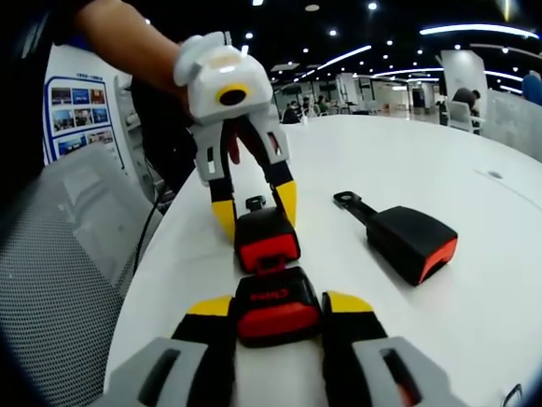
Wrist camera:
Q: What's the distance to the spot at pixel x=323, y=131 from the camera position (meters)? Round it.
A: 0.78 meters
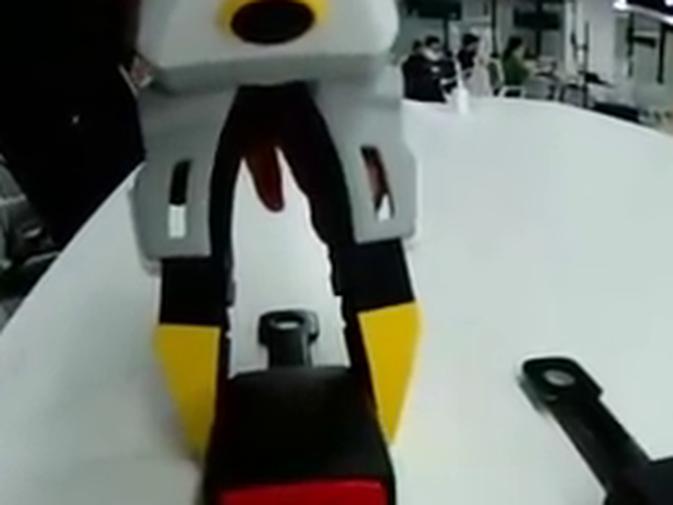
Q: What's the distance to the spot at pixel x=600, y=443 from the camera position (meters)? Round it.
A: 0.17 meters
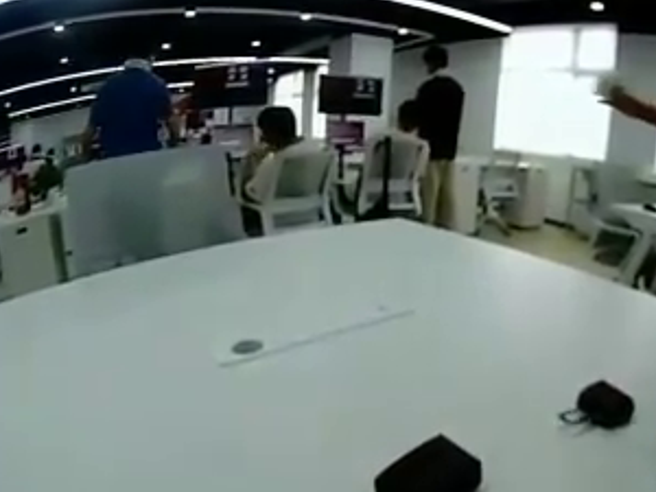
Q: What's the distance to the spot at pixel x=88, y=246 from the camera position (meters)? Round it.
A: 1.04 meters
